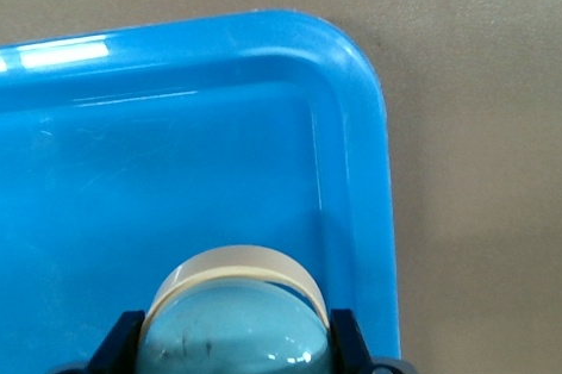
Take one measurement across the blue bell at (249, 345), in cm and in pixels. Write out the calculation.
Real span ≈ 5.2 cm
Endpoints: (138, 345), (330, 345)
Span in pixels = 330 − 138 = 192 px
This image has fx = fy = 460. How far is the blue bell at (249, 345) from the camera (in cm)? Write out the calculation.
Distance from the camera = focal length × real span ÷ span in pixels = 460 × 5.2 ÷ 192 = 12.5 cm
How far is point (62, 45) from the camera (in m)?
0.158
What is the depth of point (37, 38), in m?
0.190
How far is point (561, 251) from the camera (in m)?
0.184
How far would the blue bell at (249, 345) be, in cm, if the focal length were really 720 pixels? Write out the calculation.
Distance from the camera = focal length × real span ÷ span in pixels = 720 × 5.2 ÷ 192 = 19.5 cm
